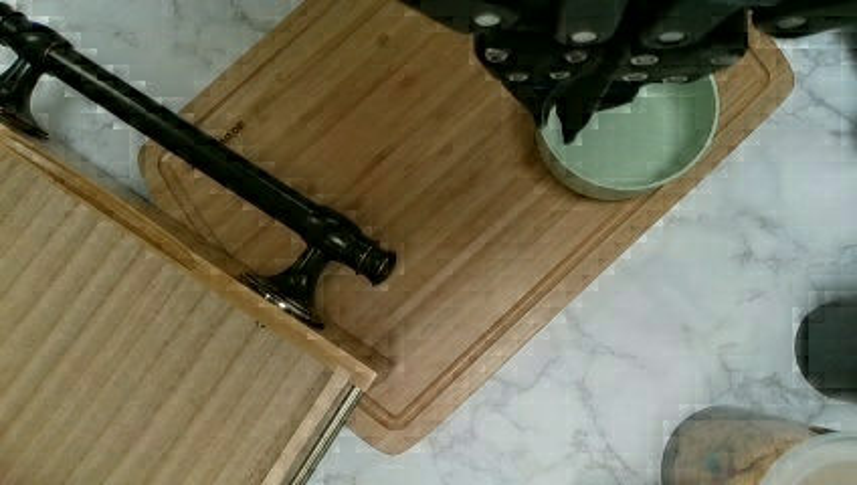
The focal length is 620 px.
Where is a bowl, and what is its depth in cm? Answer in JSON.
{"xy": [647, 142], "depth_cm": 44.1}
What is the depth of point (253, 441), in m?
0.41
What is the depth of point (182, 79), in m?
0.49
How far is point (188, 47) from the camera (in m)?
0.49
